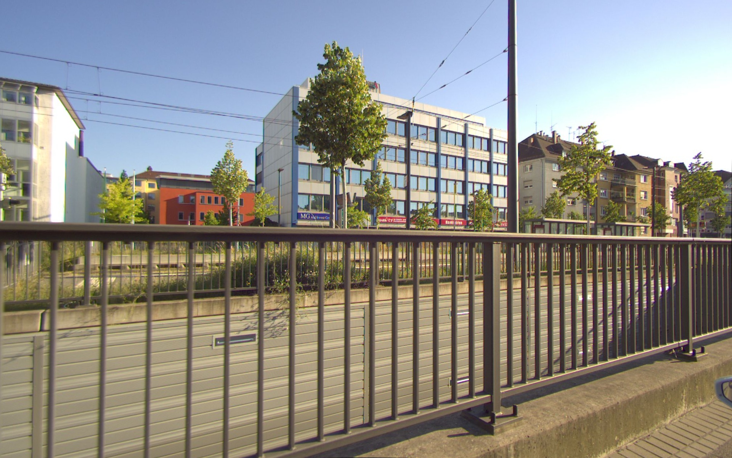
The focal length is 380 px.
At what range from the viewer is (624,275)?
2.87 meters

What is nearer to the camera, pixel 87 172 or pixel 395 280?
pixel 395 280

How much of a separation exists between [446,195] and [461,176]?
4061 mm

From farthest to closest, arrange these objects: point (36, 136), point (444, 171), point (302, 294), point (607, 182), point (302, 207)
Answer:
point (607, 182) > point (444, 171) > point (302, 207) > point (36, 136) > point (302, 294)

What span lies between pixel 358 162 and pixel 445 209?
1800 inches

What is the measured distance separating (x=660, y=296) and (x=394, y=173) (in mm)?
46326

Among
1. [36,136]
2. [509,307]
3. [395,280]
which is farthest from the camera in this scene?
[36,136]

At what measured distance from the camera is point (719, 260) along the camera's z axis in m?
3.84

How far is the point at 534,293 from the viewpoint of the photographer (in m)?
10.3

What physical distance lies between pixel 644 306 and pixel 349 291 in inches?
201

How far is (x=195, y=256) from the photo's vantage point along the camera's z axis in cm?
1651

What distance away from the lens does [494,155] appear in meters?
57.8

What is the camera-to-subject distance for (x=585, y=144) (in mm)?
13647

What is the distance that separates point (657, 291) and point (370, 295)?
5138 mm

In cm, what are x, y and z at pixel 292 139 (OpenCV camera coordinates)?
(-170, -198, 837)

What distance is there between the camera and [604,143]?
13.2m

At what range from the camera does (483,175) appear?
5662 centimetres

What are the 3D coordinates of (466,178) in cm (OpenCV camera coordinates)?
(1429, -755, 5492)

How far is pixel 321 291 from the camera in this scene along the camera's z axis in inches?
279

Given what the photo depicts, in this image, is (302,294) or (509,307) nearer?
(302,294)

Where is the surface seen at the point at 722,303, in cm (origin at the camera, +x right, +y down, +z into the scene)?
(371, 73, 393)

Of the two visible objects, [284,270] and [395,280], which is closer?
[284,270]

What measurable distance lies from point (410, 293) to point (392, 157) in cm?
4198
